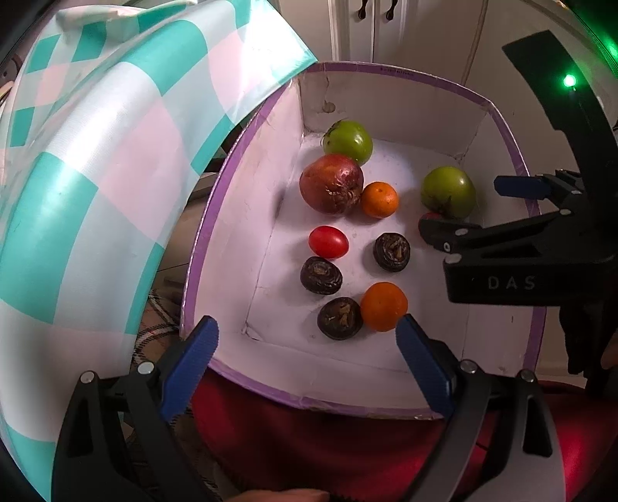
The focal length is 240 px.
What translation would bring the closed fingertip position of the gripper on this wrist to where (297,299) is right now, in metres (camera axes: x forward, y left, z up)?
(0.082, 0.009, -0.005)

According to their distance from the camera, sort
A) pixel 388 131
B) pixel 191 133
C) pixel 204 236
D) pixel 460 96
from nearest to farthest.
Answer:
pixel 191 133 → pixel 204 236 → pixel 460 96 → pixel 388 131

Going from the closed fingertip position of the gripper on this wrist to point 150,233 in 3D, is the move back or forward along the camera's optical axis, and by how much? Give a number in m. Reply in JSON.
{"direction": "back", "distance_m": 0.023}

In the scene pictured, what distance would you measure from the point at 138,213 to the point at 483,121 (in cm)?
35.5

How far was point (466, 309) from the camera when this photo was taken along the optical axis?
203mm

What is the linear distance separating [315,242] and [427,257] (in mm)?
119

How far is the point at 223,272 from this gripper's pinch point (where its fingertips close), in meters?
0.076

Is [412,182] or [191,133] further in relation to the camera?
[412,182]

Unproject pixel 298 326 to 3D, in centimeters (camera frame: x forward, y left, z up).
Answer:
(20.5, 0.8, -6.3)

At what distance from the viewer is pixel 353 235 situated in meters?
0.234

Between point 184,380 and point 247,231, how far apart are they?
140 mm

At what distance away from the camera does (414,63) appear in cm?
37.9

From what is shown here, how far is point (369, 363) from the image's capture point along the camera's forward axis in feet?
0.629

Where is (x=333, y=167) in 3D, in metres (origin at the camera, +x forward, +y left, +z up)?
(0.197, -0.022, 0.076)

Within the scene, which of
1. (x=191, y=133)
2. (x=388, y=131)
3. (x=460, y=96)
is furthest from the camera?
(x=388, y=131)

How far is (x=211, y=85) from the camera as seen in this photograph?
113 mm

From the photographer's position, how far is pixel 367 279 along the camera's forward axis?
218mm

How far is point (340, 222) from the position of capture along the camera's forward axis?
239 mm

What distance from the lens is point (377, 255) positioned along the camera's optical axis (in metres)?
0.211

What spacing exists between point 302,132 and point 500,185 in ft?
0.793

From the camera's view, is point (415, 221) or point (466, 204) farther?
point (415, 221)

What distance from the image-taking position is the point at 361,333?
0.199m

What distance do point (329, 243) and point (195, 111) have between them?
0.146 meters

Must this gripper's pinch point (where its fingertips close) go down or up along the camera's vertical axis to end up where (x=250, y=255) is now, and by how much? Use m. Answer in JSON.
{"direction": "up", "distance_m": 0.035}

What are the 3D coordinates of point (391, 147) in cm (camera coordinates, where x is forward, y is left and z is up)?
(28.5, -11.3, 14.6)

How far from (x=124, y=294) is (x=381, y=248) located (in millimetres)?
199

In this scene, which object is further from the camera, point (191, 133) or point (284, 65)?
point (284, 65)
